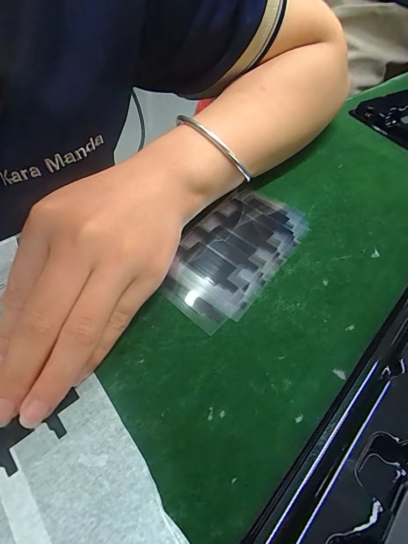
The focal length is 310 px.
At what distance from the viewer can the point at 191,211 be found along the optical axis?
19.1cm

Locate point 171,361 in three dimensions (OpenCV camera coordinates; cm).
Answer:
(-1.7, 4.5, 15.7)

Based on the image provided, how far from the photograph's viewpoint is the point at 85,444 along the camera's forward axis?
133mm

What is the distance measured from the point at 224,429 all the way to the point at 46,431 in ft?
0.258

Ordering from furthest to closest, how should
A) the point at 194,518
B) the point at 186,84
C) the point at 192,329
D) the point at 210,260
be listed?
the point at 186,84 > the point at 210,260 > the point at 192,329 > the point at 194,518

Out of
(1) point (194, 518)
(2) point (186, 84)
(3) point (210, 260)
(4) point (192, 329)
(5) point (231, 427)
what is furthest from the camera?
(2) point (186, 84)

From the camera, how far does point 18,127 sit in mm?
186

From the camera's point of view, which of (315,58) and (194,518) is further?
(315,58)

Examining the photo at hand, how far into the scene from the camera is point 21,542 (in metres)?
0.113

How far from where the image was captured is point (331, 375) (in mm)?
157

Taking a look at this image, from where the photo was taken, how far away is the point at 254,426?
0.463ft

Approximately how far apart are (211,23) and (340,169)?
153 mm

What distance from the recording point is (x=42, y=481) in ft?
0.409

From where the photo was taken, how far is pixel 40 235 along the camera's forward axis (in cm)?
14.0

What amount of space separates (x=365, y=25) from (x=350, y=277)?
1.935 ft

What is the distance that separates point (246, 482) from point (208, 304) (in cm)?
8.6

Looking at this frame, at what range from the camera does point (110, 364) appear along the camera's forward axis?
0.153m

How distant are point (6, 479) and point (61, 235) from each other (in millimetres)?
101

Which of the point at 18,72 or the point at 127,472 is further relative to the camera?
the point at 18,72

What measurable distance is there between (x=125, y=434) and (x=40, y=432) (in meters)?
0.037

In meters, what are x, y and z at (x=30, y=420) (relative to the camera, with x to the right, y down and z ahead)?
(-0.075, 0.064, 0.133)

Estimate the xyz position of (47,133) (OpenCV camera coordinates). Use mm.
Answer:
(-97, -86, 192)

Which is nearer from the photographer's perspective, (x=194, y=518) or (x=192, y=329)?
(x=194, y=518)
